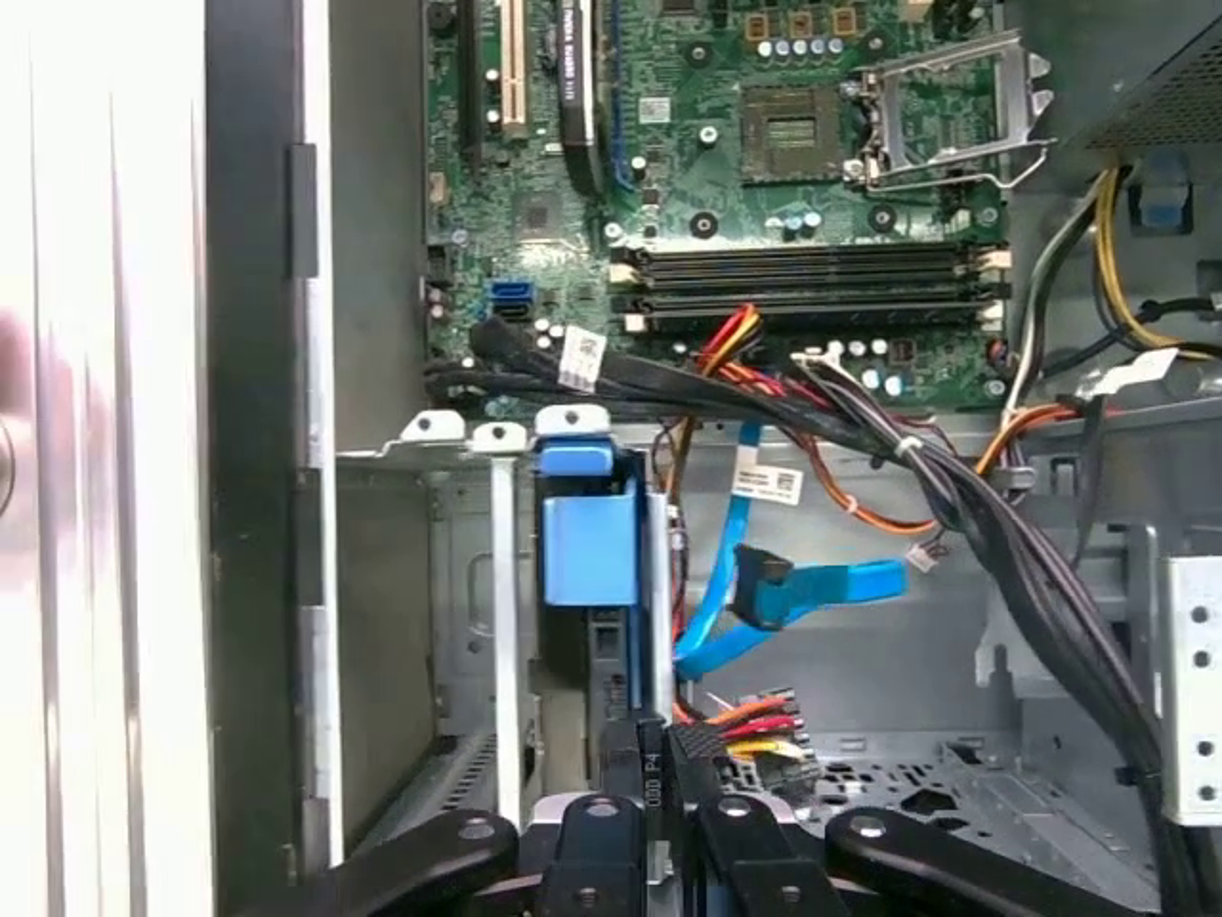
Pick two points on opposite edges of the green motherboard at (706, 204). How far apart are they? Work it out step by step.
True size: about 24.2 cm
Edges: (428, 204), (1001, 204)
Apparent size = 1001 - 428 = 573 px
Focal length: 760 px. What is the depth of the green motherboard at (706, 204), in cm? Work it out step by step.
Distance from the camera = focal length * true size / apparent size = 760 * 24.2 / 573 = 32.1 cm
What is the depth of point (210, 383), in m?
0.17
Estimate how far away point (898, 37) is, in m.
0.32
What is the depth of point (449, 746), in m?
0.33
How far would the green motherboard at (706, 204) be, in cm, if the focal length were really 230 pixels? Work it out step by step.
Distance from the camera = focal length * true size / apparent size = 230 * 24.2 / 573 = 9.7 cm
